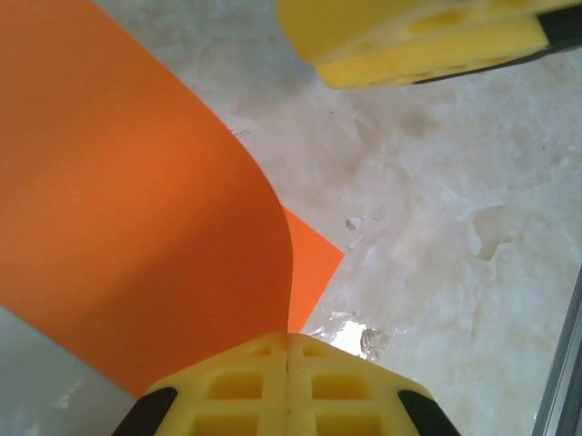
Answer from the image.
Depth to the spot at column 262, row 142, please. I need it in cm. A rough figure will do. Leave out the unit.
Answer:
17
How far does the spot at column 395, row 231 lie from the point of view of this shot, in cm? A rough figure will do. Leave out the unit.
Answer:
19
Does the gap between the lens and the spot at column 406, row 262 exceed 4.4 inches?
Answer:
Yes
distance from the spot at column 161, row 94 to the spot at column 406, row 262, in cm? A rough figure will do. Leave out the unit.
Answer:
14
